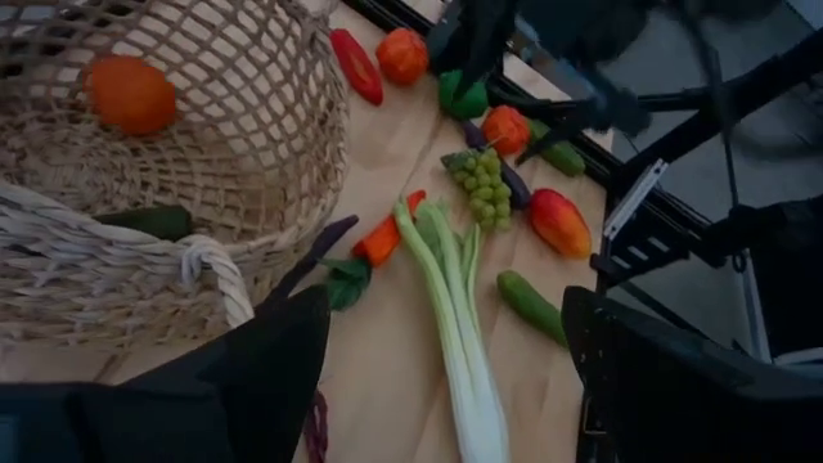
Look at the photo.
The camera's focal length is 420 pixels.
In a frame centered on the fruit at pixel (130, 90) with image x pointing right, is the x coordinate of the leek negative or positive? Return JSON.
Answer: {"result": "positive"}
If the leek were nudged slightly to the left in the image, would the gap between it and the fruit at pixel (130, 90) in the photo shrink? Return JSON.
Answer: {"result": "yes"}
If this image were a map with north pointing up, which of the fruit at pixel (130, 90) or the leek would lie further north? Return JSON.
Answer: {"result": "the fruit"}
